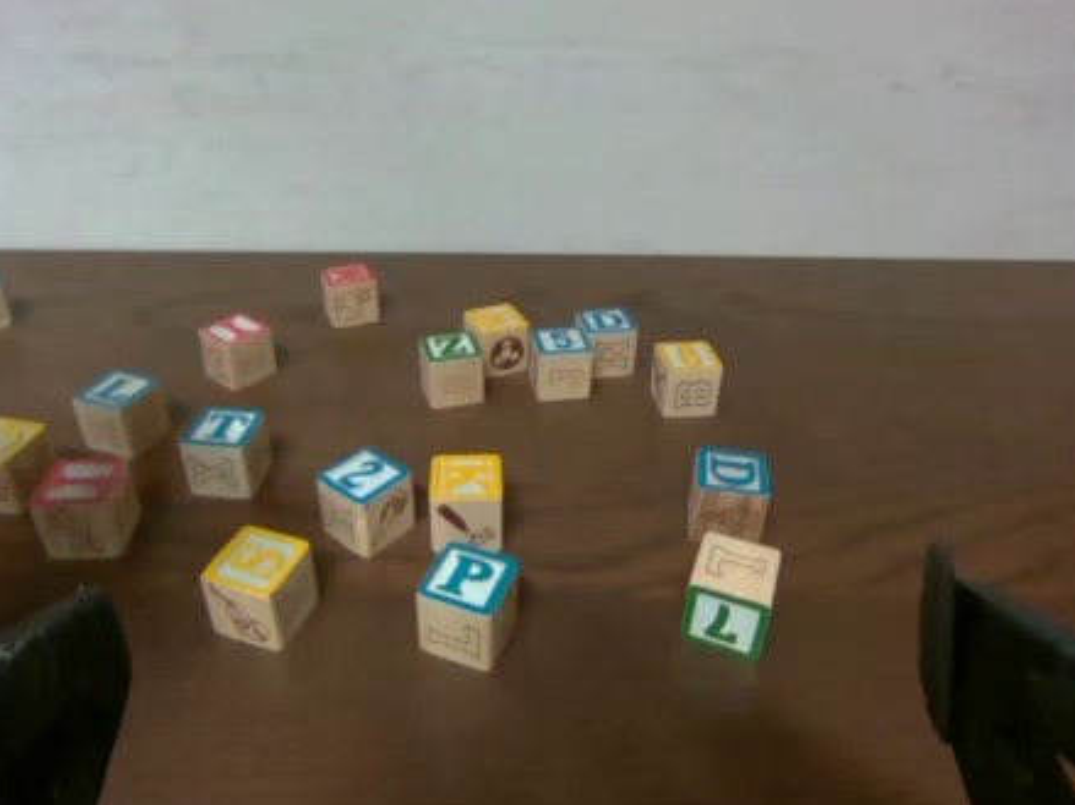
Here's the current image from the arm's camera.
> To push the patterned cube at <363, 485> closer to the yellow-faced cube at <684, 375>, which way in the camera image should the gripper shove it, left or right?
right
> Would a hand coming straight in from the left edge of the frame pass the yellow-faced cube at <684, 375>'s horizontal position before reaching the patterned cube at <363, 485>'s?
no
